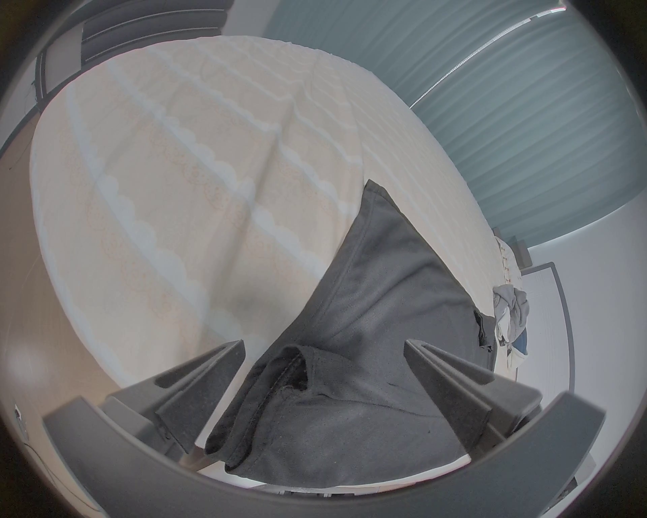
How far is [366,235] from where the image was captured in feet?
0.555

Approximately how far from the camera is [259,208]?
134 mm

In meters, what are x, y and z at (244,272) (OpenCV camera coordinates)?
(-0.054, 0.009, 0.115)

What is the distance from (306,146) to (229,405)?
24.7cm

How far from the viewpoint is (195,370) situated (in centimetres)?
5.3

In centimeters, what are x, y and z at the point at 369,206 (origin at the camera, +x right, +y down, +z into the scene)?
(5.3, -6.0, 19.1)

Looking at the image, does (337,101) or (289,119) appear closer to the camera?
(289,119)

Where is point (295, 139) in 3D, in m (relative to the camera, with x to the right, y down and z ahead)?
(-0.032, -0.140, 0.178)

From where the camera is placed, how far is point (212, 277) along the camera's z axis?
10.2cm

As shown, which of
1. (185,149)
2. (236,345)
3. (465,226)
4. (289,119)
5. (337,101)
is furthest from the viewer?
(465,226)

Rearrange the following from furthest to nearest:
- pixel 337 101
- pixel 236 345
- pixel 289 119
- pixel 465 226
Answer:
1. pixel 465 226
2. pixel 337 101
3. pixel 289 119
4. pixel 236 345

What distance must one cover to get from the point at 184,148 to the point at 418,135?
757 millimetres

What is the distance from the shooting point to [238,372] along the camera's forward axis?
94 mm

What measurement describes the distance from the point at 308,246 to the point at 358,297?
0.200 ft

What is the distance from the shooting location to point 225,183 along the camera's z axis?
12.1cm

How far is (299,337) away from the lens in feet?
0.370

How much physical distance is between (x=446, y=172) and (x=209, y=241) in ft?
2.716

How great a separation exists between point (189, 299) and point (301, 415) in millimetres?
104

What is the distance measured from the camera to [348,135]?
0.238 metres

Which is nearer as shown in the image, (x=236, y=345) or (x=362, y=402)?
(x=236, y=345)

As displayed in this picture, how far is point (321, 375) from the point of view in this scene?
106 mm

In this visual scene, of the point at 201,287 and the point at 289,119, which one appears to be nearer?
the point at 201,287
